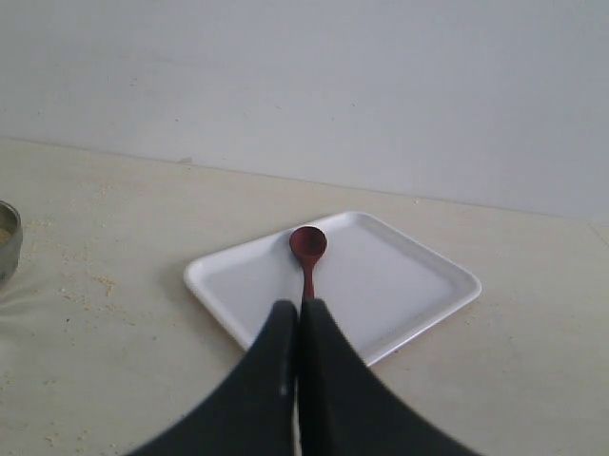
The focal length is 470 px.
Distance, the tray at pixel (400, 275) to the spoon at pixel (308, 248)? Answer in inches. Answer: 4.1
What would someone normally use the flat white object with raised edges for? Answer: It is normally used for holding or carrying things such as food or dishes.
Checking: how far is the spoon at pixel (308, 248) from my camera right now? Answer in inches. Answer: 20.3
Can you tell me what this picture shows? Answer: A pale tabletop against a plain light wall holds a white tray with a dark red utensil on it, with part of a metallic container at the left edge and a dark gripper in the foreground.
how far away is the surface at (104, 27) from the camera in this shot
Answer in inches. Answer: 24.6
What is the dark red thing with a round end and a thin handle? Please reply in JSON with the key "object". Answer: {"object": "spoon"}
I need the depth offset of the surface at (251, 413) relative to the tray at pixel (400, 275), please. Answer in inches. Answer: -17.3
